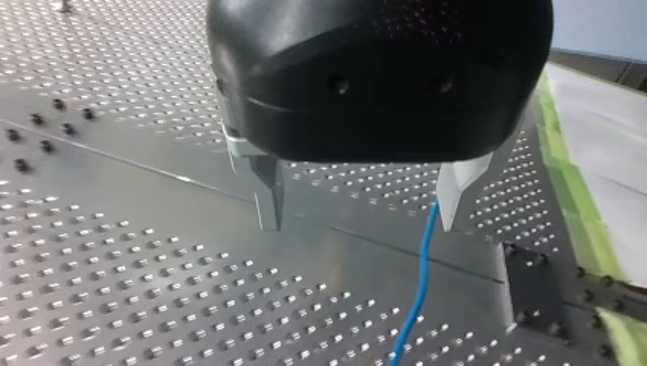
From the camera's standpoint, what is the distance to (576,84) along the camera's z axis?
2.915 ft

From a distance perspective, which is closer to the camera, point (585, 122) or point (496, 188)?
point (496, 188)

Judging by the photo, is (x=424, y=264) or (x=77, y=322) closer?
(x=77, y=322)

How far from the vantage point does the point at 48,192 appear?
0.360 m

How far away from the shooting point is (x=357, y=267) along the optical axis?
0.383m

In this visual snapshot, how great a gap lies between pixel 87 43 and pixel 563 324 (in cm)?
58.0

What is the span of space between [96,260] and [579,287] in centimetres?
41.3

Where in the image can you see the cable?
(418,298)

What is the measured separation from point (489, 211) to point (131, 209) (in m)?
0.350

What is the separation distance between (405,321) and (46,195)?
291 millimetres

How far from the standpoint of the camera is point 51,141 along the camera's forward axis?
0.405m

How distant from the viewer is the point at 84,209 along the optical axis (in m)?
0.357

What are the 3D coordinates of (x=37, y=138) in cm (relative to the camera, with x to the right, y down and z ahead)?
(-25.2, -5.2, 40.3)

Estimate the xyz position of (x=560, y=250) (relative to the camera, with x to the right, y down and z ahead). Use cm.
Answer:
(23.5, 5.4, 47.1)

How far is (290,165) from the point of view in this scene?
18.34 inches

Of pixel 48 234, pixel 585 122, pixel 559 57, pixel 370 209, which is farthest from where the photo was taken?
pixel 559 57

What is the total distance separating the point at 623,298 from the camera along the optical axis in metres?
0.442

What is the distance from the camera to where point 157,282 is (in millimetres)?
324
